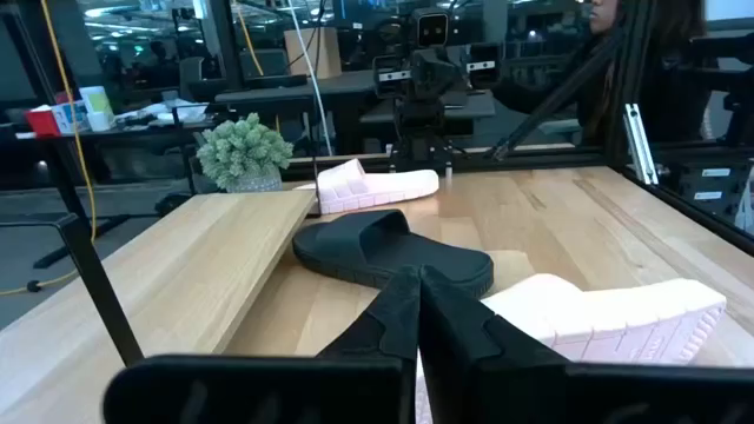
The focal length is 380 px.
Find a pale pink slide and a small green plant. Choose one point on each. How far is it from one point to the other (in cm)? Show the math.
Pale pink slide: pixel (355, 190), depth: about 61.0 cm
Small green plant: pixel (247, 148), depth: about 61.1 cm
Gap in the image plane: about 18.5 cm
Depth gap = 61.1 - 61.0 = 0.1 cm
Straight-line distance = sqrt(gap in the image plane^2 + depth gap^2) = sqrt(18.5^2 + 0.1^2) = 18.5 cm
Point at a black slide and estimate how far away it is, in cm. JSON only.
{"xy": [357, 247], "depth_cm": 39.9}
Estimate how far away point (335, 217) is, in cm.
60.0
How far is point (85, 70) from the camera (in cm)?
314.9
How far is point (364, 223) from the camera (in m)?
0.417
